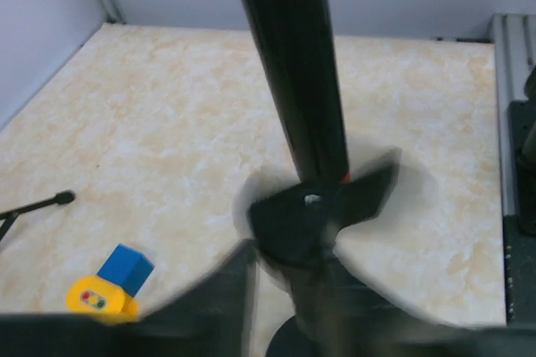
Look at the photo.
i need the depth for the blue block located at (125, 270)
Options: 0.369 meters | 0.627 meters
0.369 meters
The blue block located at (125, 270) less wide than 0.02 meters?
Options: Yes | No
No
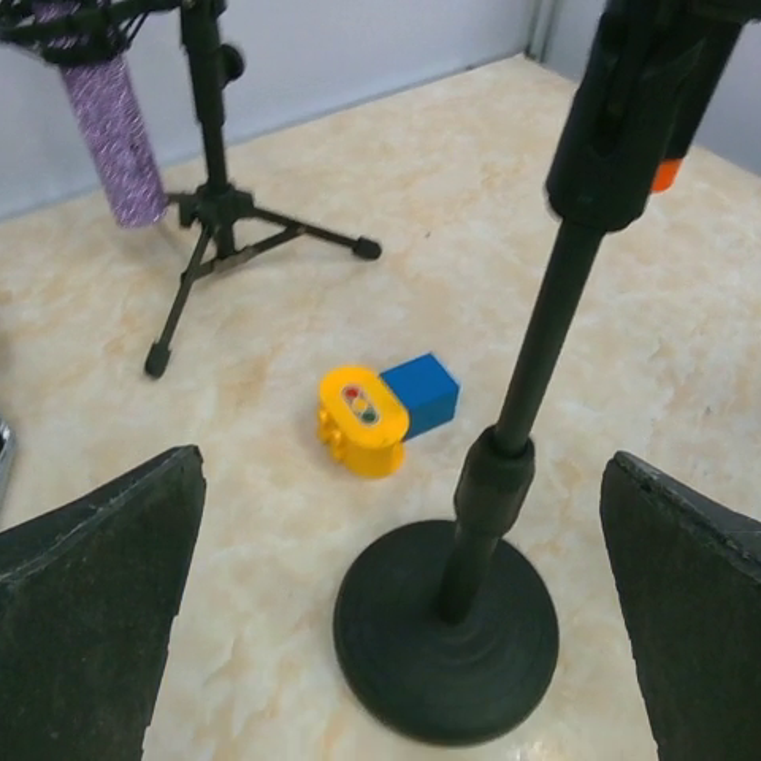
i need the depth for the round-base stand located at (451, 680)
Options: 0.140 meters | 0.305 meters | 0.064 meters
0.305 meters
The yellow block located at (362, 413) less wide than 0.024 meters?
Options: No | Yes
No
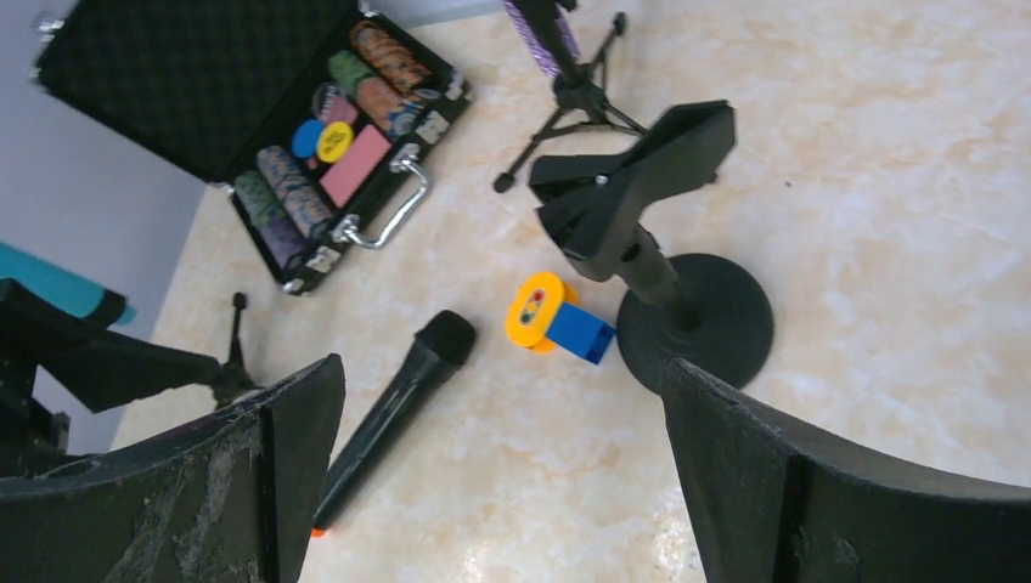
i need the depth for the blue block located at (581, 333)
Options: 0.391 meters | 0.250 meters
0.391 meters
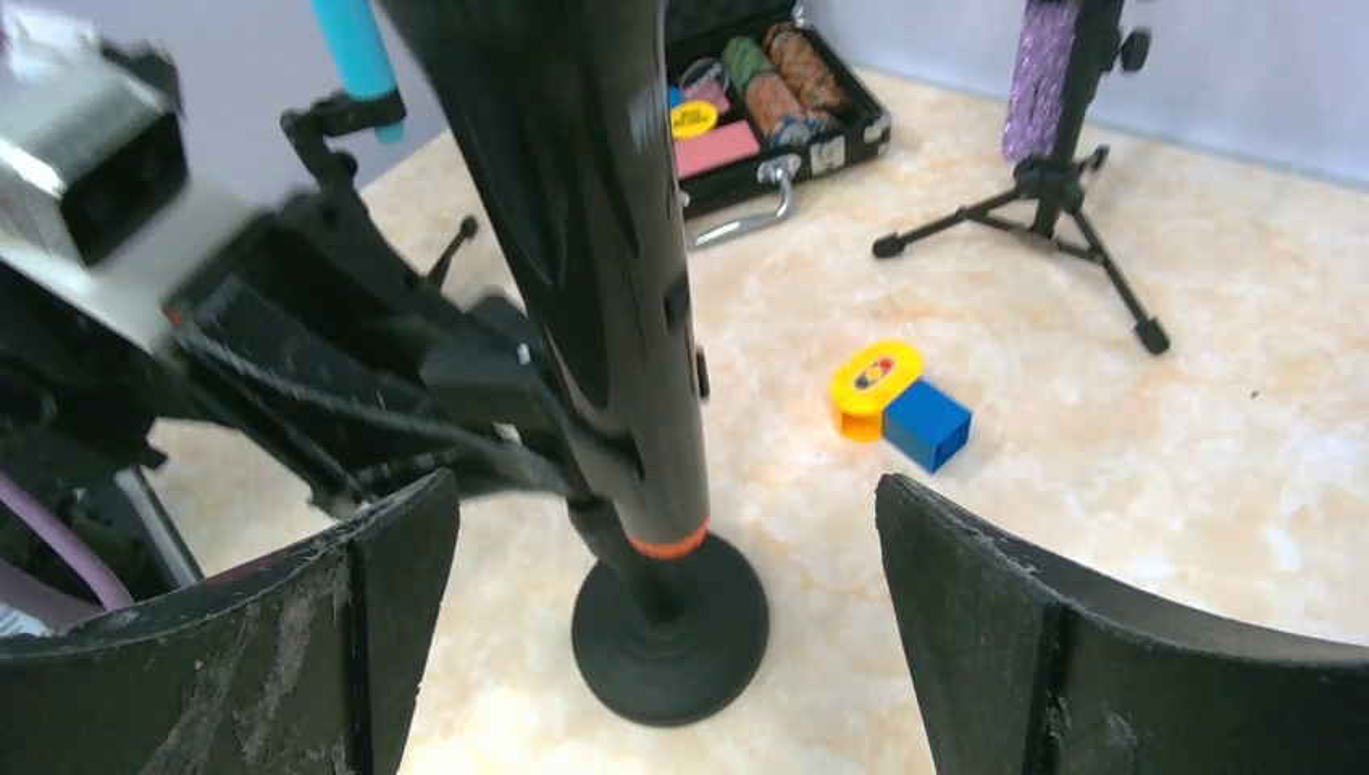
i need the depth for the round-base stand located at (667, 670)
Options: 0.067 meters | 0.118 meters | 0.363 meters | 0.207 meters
0.363 meters
